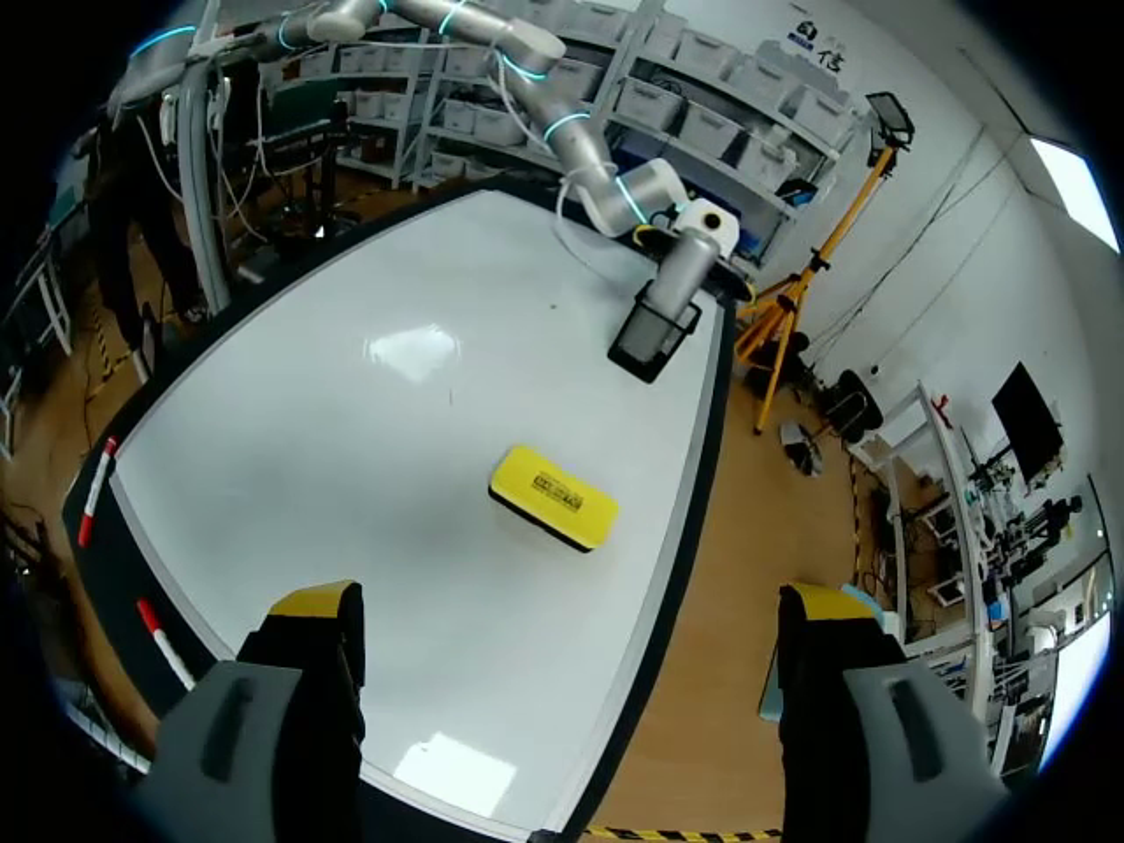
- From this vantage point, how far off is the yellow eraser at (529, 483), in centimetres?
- roughly 31.2 cm
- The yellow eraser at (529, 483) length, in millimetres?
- roughly 110 mm
